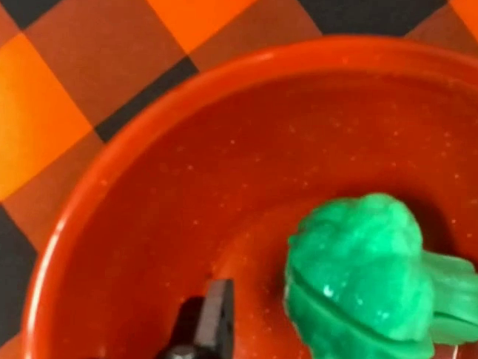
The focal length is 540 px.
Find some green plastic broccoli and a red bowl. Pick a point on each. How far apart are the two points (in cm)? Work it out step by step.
Green plastic broccoli: pixel (384, 297), depth ≈ 13.2 cm
Red bowl: pixel (331, 118), depth ≈ 14.8 cm
Offset across the image ≈ 4.9 cm
Depth offset = 14.8 − 13.2 = 1.6 cm
Straight-line distance = √(offset across the image² + depth offset²) = √(4.9² + 1.6²) = 5.2 cm
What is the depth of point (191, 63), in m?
0.181
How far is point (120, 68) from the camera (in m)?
0.181
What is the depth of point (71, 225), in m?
0.130
